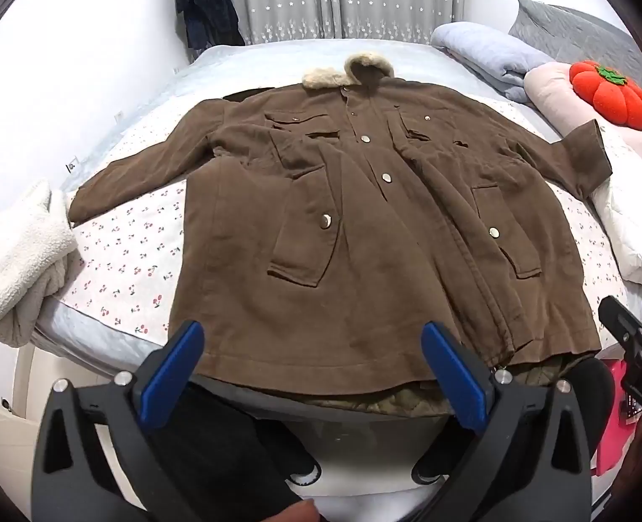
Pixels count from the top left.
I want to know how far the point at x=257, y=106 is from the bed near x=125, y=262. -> Best guess: 0.381 meters.
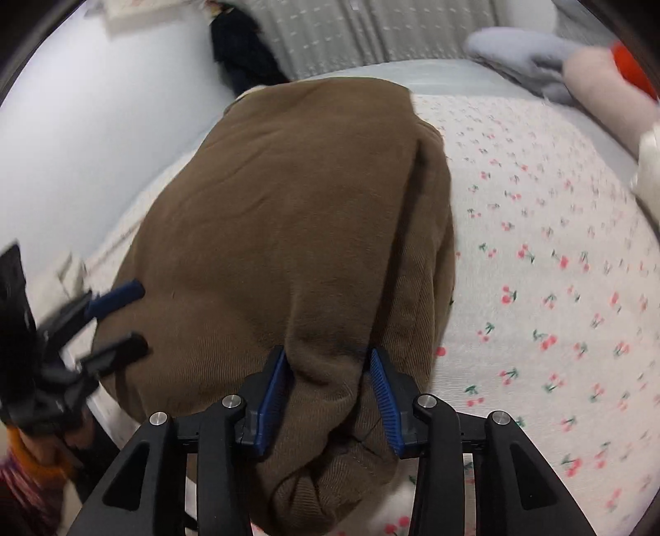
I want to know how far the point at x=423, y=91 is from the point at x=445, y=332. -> Best guess: 0.564 meters.
